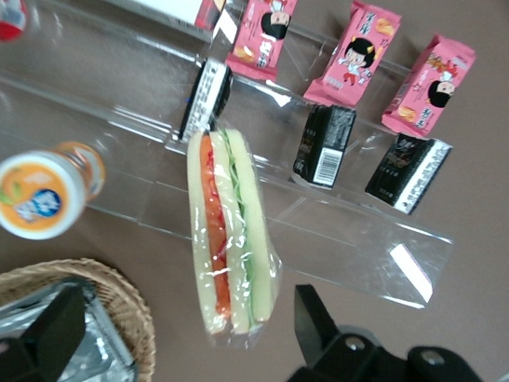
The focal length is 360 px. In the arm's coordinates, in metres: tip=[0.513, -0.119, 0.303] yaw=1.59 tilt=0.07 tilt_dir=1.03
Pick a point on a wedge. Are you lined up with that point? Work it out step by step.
Wedge: pixel (232, 235)
Going straight down, the gripper lands at: (193, 214)
Offset right in the picture: about 0.026 m
Offset up in the picture: about -0.010 m
Picture right, in the arm's axes = (cos(yaw), sin(yaw)) = (cos(1.59), sin(1.59)) = (-0.019, 1.000)
Picture up, in the arm's axes = (-sin(yaw), cos(yaw)) = (-1.000, -0.019)
Move = offset right * picture right + offset up * picture up = 0.026 * (-0.019, 1.000) + (-0.010) * (-1.000, -0.019) = (0.010, 0.026) m
Target = tip + move = (0.513, -0.119) + (0.010, 0.026) = (0.523, -0.093) m
Length of the move = sqrt(0.010^2 + 0.026^2) = 0.028 m
Lined up (within 0.02 m)? 0.028 >= 0.02, so no
